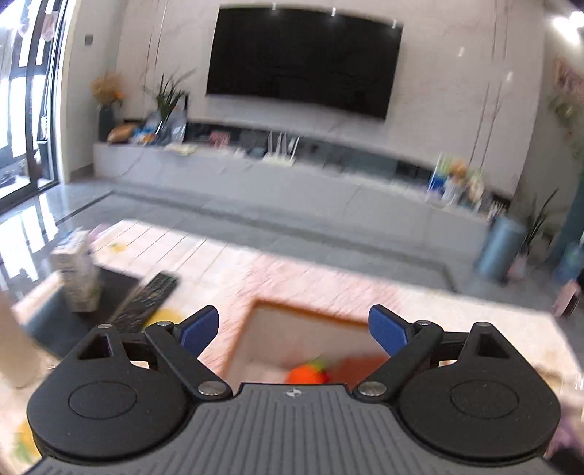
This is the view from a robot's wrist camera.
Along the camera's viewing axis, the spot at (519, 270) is 4.6ft out.
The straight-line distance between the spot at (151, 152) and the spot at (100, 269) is 5.3ft.
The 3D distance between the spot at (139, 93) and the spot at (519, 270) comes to 10.3ft.
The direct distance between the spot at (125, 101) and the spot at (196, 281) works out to 7.2ft.
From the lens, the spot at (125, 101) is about 5.7ft away.
